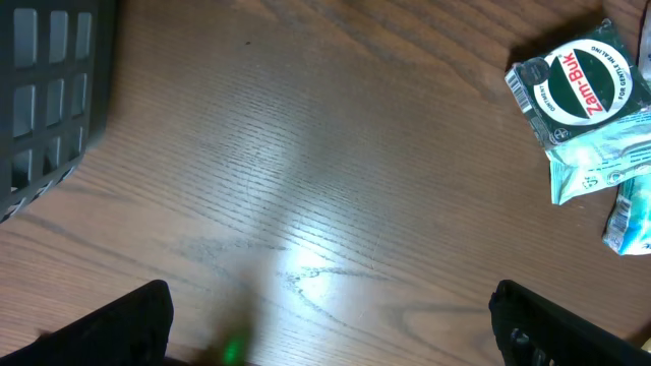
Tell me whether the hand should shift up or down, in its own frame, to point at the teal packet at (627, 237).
down

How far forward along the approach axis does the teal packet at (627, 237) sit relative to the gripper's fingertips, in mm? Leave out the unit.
148

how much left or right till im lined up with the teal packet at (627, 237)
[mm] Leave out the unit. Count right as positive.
242

